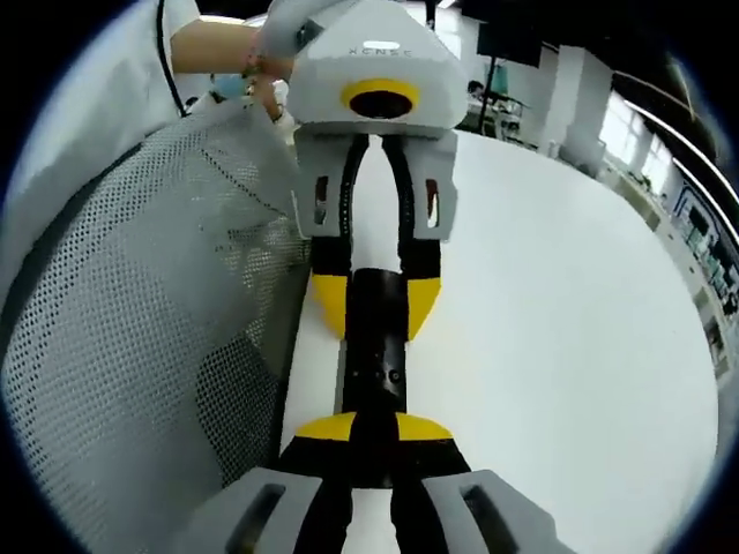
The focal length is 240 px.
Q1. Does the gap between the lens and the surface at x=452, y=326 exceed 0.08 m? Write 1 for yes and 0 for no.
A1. 1

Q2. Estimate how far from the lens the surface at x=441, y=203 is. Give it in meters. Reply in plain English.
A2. The depth of the surface at x=441, y=203 is 0.122 m.

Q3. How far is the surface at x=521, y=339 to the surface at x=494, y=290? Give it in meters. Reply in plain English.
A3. The distance of the surface at x=521, y=339 from the surface at x=494, y=290 is about 0.052 m.

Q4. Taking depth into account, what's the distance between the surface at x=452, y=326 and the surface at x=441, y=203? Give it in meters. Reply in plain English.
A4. The surface at x=452, y=326 and the surface at x=441, y=203 sit about 0.095 m from each other.

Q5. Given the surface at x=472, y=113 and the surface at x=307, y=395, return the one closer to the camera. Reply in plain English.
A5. The surface at x=472, y=113 and the surface at x=307, y=395 differ in depth, and the closer of them is the surface at x=307, y=395.

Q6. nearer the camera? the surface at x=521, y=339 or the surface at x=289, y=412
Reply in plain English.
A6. Measured from the camera, the closer of the surface at x=521, y=339 and the surface at x=289, y=412 is the surface at x=289, y=412.

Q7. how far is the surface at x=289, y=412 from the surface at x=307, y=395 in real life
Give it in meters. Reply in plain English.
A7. The direct distance between the surface at x=307, y=395 and the surface at x=289, y=412 works out to 0.017 m.

